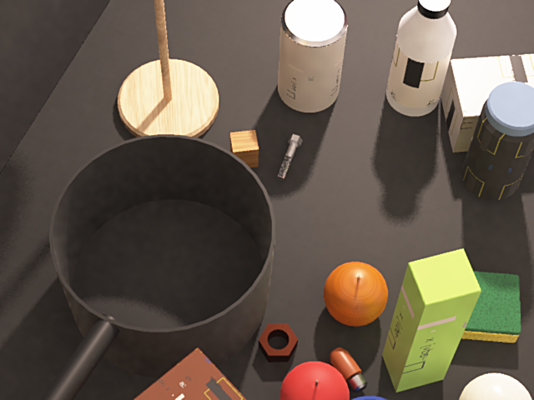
Estimate the camera's range to the nut @ 281,332. I need it in millimeters.
1062 millimeters
Depth to the block @ 245,147, please. I need it in millimeters.
1138 millimeters
Give me the depth of the jar @ 501,142. I need it in millimeters.
1056 millimeters
